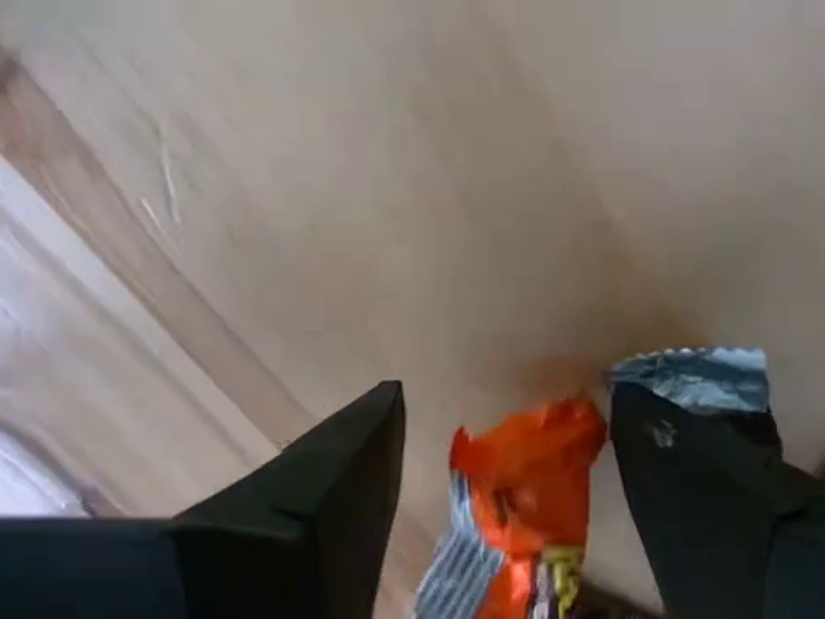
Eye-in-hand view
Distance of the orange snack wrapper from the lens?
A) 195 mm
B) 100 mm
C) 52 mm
B
